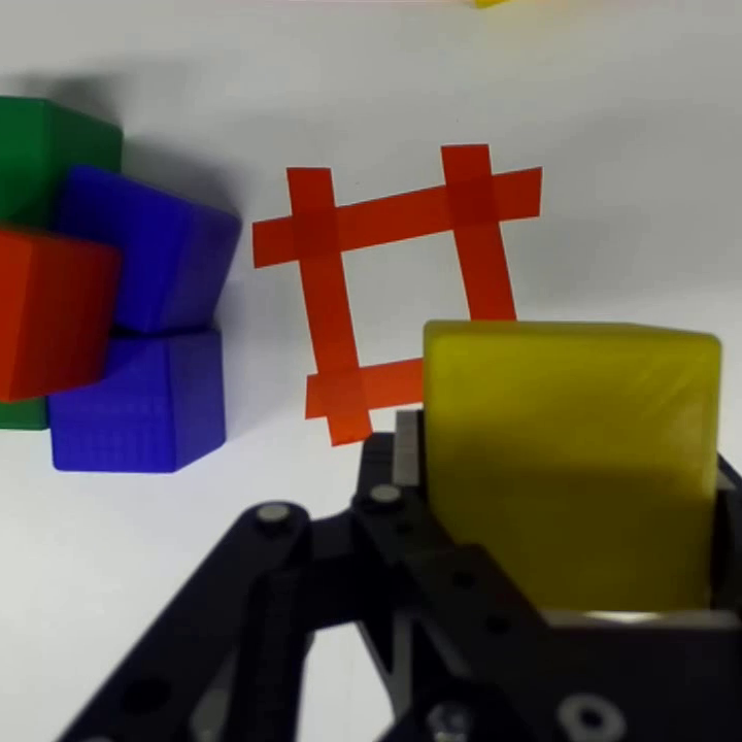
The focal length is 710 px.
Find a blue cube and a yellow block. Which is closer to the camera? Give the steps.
Blue cube: pixel (173, 235), depth ≈ 24.7 cm
Yellow block: pixel (567, 405), depth ≈ 12.7 cm
Depths: 12.7 < 24.7
Closer to the camera: yellow block
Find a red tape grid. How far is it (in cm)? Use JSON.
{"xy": [480, 199], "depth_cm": 27.6}
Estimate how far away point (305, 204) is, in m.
0.29
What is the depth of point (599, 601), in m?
0.13
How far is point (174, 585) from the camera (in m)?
0.32
